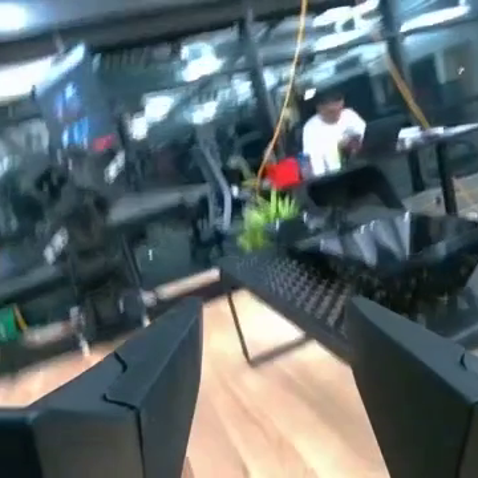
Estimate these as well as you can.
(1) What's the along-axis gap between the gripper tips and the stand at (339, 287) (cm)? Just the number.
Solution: 20.3
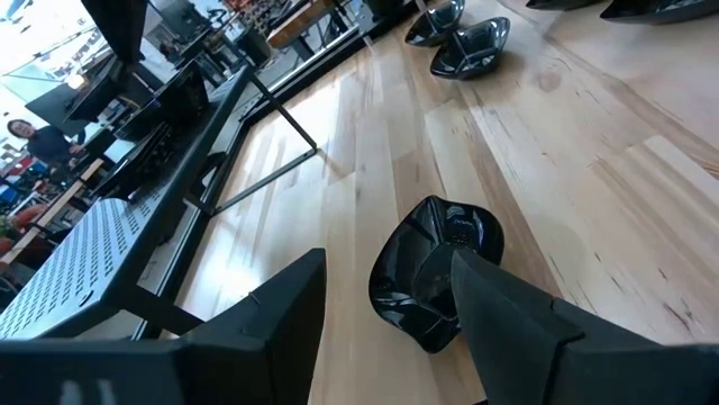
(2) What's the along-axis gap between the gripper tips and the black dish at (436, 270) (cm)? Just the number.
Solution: 11.3
